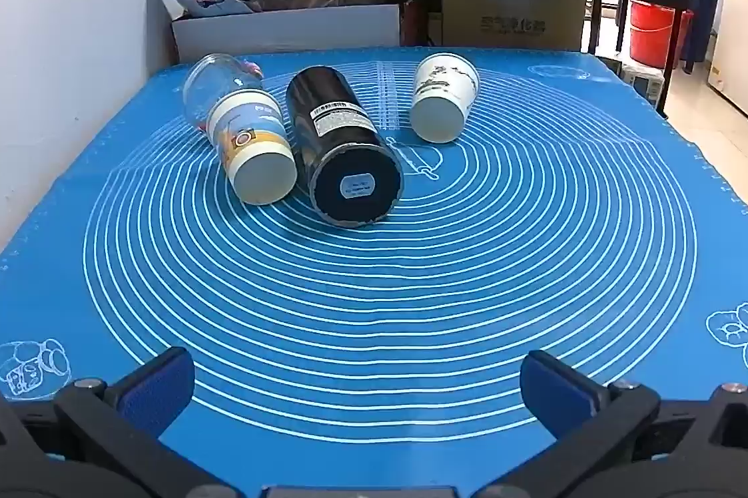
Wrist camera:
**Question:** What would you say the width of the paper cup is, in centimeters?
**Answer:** 5.7

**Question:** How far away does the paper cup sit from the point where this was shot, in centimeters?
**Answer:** 43.6

